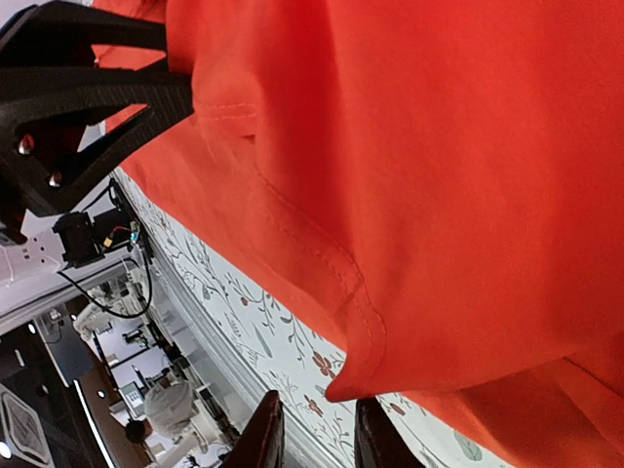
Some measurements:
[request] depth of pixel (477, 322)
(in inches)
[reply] 2.5 inches
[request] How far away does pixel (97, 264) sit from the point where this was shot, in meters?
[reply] 0.706 meters
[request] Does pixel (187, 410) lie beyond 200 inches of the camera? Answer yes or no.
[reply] No
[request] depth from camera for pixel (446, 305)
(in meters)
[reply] 0.070 meters
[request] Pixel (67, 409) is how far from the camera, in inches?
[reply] 129.3 inches
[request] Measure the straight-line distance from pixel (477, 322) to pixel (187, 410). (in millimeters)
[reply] 2946 millimeters
